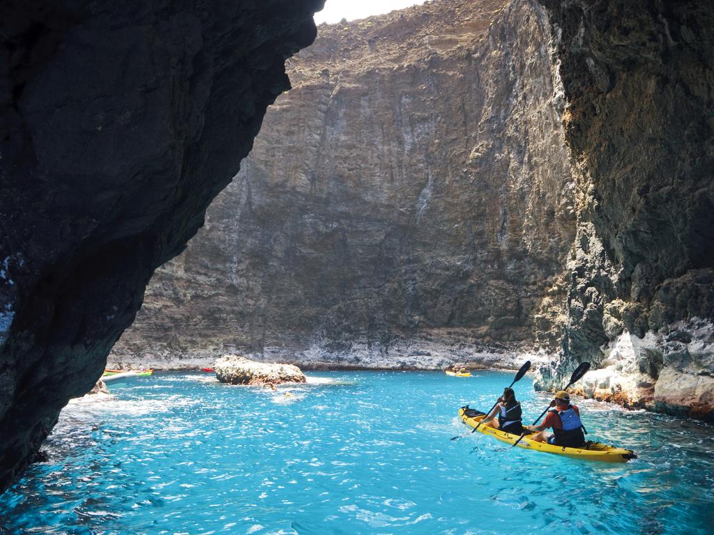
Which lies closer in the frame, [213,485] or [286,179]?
[213,485]

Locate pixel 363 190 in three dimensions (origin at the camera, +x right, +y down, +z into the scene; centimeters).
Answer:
(64, -747, 4975)

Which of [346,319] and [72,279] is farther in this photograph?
[346,319]

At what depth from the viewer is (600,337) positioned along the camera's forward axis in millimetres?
21266

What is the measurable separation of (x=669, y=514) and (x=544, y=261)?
35.2m

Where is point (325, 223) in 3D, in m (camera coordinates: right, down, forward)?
(-3.09, -4.25, 50.03)

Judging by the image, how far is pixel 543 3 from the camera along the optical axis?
53.1 feet

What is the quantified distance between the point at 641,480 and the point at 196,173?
32.6 feet

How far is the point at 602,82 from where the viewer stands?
1678 centimetres

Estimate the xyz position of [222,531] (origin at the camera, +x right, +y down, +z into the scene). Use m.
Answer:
(-1.82, 3.56, 6.91)

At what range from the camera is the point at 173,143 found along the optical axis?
269 inches

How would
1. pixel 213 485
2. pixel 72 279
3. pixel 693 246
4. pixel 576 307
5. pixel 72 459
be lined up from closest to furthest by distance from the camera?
pixel 72 279 → pixel 213 485 → pixel 72 459 → pixel 693 246 → pixel 576 307

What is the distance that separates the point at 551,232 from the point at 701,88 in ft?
88.1

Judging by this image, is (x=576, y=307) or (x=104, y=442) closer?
(x=104, y=442)

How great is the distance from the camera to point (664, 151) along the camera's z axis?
15469 mm

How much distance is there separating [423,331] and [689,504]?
39499 mm

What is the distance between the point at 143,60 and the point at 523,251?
4017 centimetres

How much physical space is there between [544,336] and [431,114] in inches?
926

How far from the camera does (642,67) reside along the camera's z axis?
15.1 metres

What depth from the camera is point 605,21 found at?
1391cm

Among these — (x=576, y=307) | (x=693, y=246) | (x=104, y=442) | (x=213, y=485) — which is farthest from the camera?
(x=576, y=307)

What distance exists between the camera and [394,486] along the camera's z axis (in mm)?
9164

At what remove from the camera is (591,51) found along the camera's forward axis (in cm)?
1589
